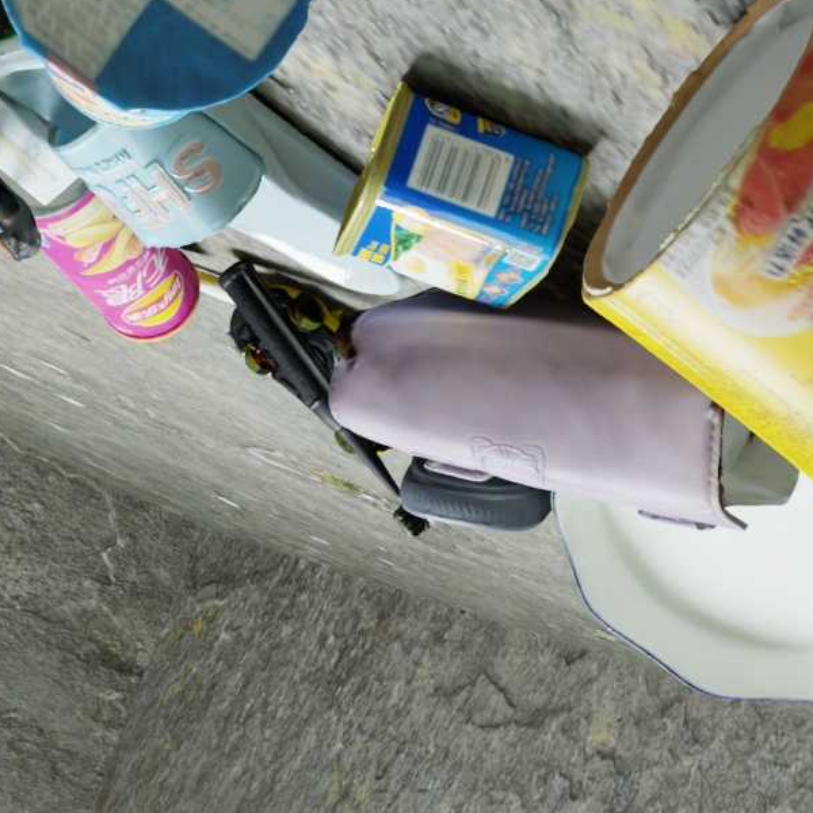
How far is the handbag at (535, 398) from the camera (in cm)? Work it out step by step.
Opposite edges: (336, 368), (795, 478)
True size across the view ≈ 22.8 cm
Size in the image = √((795 − 336)² + (478 − 368)²) = 472 px
Focal length ≈ 1240 px
Depth = focal length × true size ÷ size in the image = 1240 × 22.8 ÷ 472 = 59.9 cm
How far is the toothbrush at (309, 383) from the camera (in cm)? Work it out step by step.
Opposite edges: (232, 318), (428, 523)
True size across the view ≈ 18.3 cm
Size in the image = √((428 − 232)² + (523 − 318)²) = 284 px
Depth = focal length × true size ÷ size in the image = 1240 × 18.3 ÷ 284 = 79.9 cm
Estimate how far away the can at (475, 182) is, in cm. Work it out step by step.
Opposite edges: (364, 167), (563, 244)
True size across the view ≈ 9.1 cm
Size in the image = √((563 − 364)² + (244 − 167)²) = 213 px
Depth = focal length × true size ÷ size in the image = 1240 × 9.1 ÷ 213 = 53.0 cm
